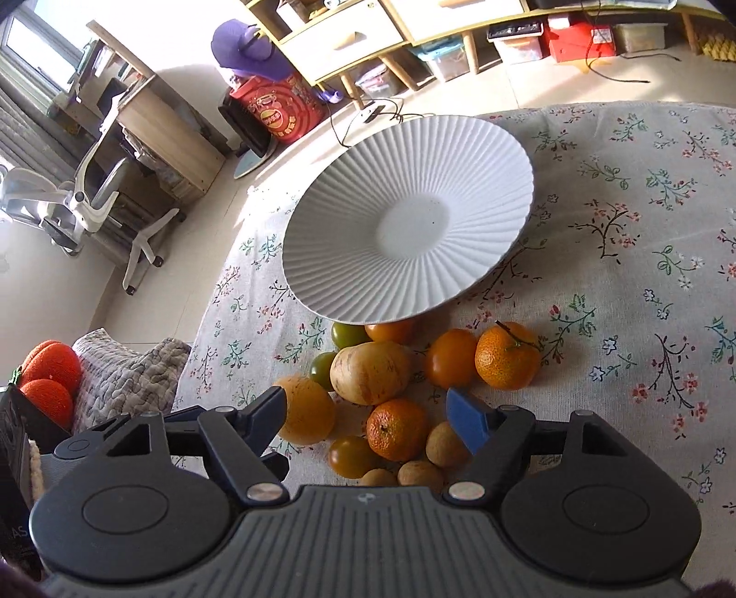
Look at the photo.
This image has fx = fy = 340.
- What's the camera depth reading for the pale speckled fruit located at (370, 373) in inches? Round it. Return JSON.
- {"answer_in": 7}
- What's the camera depth reading for the office chair located at (94, 201) in inches? Round it. Return JSON.
- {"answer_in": 47}
- What's the camera depth reading for the large yellow-orange fruit located at (305, 409) in inches? Round it. Return JSON.
- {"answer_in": 8}
